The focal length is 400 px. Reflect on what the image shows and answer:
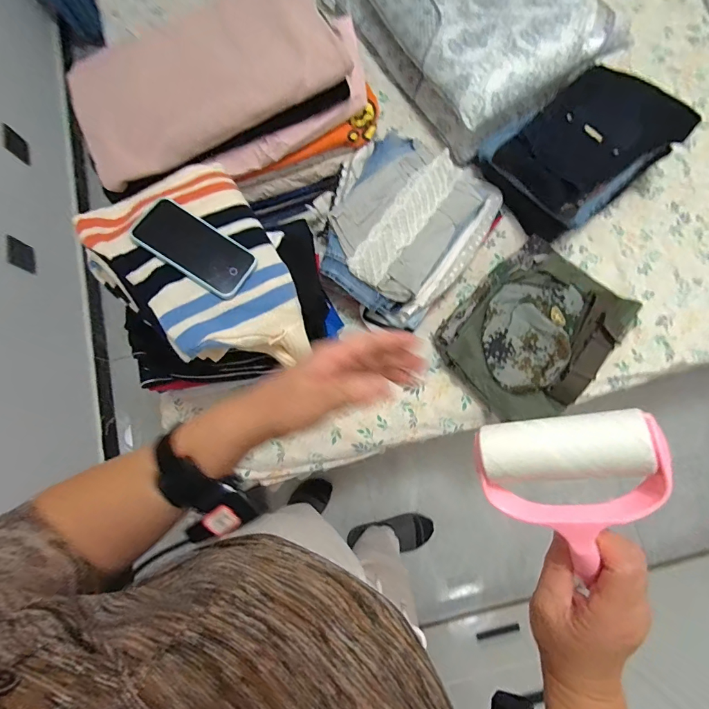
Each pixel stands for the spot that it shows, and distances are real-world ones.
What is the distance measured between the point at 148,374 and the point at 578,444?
734mm

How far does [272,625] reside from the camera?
0.237 metres

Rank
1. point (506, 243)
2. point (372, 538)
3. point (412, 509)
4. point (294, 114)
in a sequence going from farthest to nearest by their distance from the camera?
point (412, 509) > point (372, 538) > point (506, 243) > point (294, 114)

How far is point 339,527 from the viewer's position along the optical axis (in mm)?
1311

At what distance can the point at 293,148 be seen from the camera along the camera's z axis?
2.569ft

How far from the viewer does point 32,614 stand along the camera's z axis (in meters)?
0.203

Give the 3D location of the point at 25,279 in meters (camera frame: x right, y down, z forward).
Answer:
(-1.048, -0.239, 1.272)

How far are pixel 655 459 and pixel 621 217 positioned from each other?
889 mm

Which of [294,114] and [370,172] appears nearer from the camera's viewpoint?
[294,114]

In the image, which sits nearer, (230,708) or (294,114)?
(230,708)

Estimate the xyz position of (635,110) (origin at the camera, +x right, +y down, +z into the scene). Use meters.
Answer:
(0.554, -0.481, 0.787)

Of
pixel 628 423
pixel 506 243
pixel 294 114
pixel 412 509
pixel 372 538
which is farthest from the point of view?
pixel 412 509

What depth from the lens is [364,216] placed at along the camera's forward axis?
816mm

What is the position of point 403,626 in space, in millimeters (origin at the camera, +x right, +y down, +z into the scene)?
(43, 242, 354)

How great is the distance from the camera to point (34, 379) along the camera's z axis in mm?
1118

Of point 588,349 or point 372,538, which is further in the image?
point 372,538

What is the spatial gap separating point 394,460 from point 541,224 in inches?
32.30

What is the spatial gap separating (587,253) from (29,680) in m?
1.067

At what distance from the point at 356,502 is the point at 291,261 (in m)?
0.849

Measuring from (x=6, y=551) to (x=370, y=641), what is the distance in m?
0.256

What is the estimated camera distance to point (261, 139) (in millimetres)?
737

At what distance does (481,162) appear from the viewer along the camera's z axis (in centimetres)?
93.1

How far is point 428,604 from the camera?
123.9 cm
